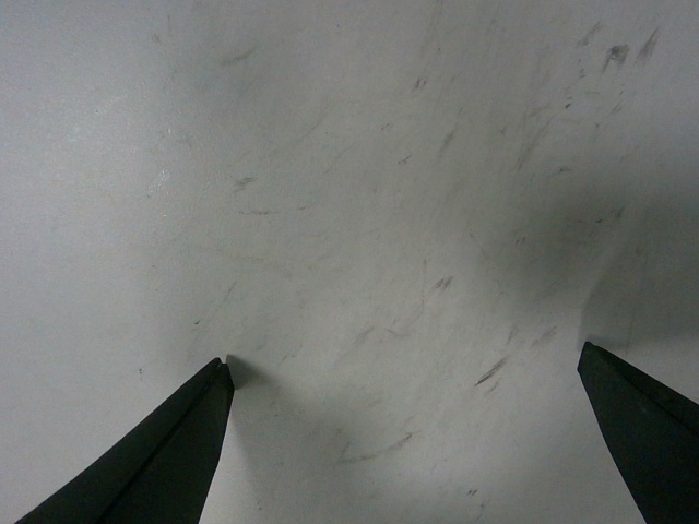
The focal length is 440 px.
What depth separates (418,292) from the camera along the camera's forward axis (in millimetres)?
100

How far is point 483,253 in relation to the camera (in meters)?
0.099

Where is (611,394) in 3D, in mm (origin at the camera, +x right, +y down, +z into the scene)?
(53, 26, 87)

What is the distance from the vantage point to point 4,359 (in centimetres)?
10.1

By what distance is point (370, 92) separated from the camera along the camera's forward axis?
3.49 inches

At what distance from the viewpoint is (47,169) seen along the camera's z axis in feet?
0.295

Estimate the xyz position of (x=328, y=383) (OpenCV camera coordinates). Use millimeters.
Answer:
(-5, 28, 103)

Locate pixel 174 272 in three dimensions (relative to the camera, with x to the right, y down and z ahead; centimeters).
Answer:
(-3.8, 0.1, 9.5)

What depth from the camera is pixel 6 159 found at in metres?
0.090

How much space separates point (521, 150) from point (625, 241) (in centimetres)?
3.4

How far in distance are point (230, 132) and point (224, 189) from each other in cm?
1.2

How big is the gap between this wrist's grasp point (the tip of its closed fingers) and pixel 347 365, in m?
0.009

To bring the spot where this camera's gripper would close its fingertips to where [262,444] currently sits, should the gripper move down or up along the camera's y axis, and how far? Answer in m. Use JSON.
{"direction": "down", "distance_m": 0.021}

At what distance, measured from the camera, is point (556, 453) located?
4.40 inches

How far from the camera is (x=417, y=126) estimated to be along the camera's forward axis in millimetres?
91

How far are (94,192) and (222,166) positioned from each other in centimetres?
2.8

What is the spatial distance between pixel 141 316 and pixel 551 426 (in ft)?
0.339

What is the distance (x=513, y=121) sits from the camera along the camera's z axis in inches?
3.65

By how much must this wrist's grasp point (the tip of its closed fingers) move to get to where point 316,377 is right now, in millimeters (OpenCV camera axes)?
(-16, 3, 2)

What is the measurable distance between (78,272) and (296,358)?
52 mm

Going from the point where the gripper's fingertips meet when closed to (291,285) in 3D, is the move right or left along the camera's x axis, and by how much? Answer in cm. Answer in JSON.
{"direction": "left", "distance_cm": 2.1}

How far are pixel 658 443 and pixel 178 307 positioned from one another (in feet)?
0.321
